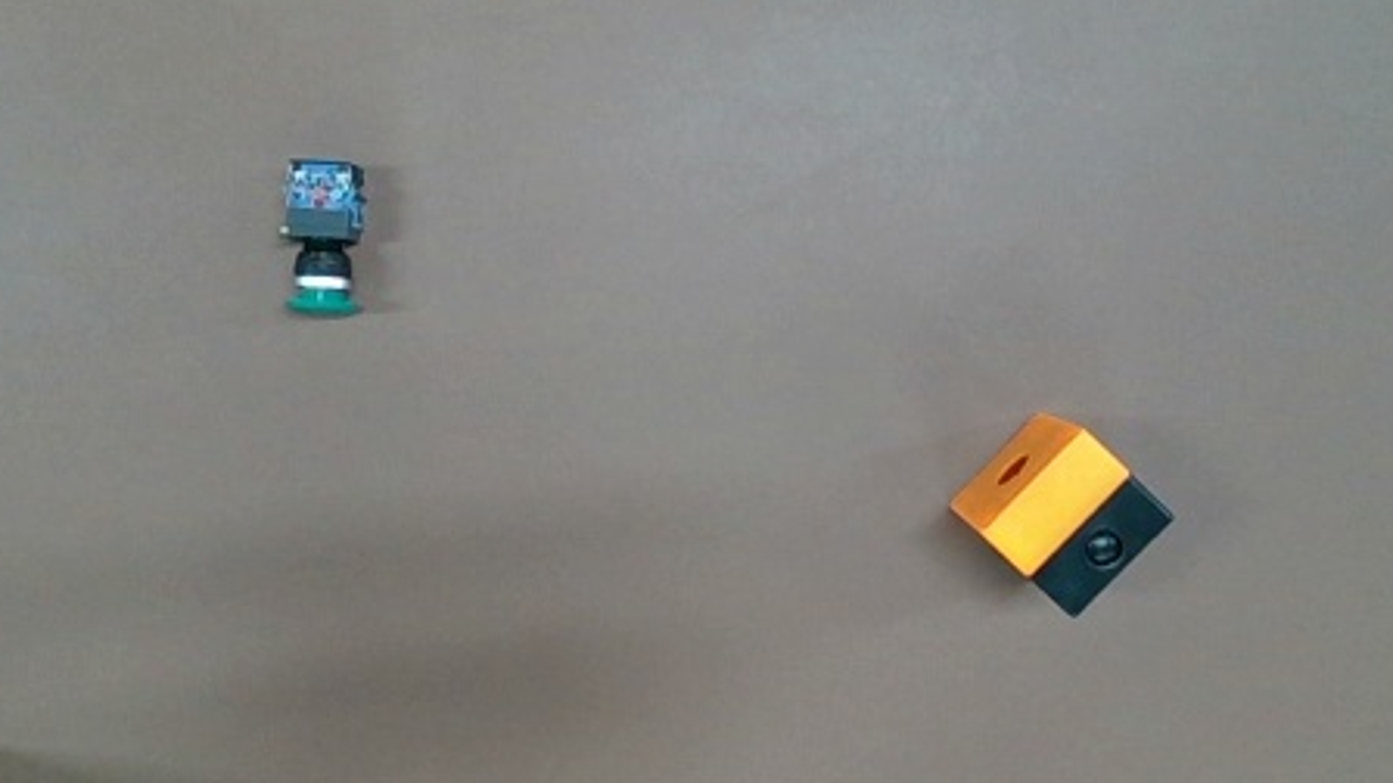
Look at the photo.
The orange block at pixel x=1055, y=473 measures 7 centimeters across.
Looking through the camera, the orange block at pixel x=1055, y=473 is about 59 centimeters away.
